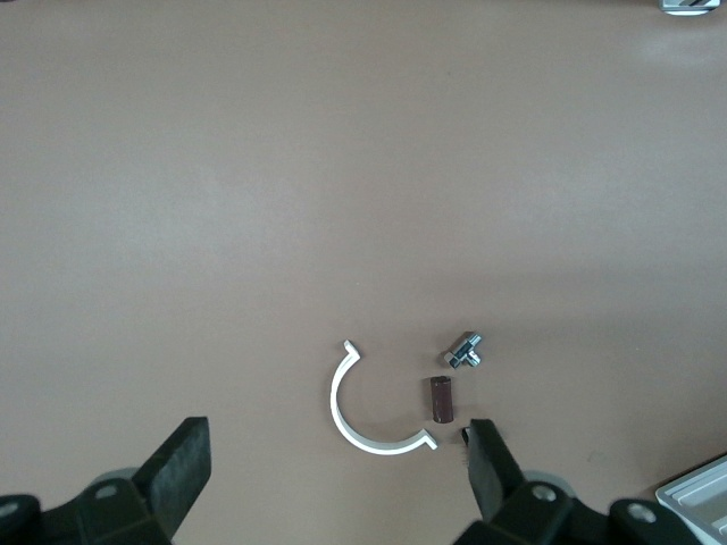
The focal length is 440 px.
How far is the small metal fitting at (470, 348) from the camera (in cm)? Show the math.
Actual size ≈ 5.9 cm
Opposite edges: (452, 367), (482, 337)
Size in pixels = √((482 − 452)² + (367 − 337)²) = 42 px
Distance from the camera = focal length × actual size ÷ size in pixels = 440 × 5.9 ÷ 42 = 61.8 cm
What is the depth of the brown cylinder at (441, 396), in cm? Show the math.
Actual size ≈ 6.7 cm
Opposite edges: (440, 376), (443, 422)
Size in pixels = √((443 − 440)² + (422 − 376)²) = 46 px
Distance from the camera = focal length × actual size ÷ size in pixels = 440 × 6.7 ÷ 46 = 64.1 cm
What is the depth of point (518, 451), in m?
0.66
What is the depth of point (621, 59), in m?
0.62
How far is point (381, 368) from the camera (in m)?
0.64
